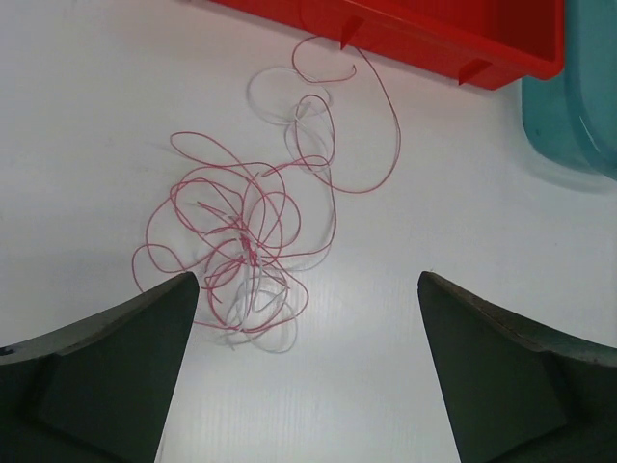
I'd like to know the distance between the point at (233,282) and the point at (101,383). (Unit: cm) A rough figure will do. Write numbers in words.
Twenty-five centimetres
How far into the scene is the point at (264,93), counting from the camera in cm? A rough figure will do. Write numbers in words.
Thirty-five centimetres
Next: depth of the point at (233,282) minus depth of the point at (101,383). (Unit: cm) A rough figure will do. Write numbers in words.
Twenty-five centimetres
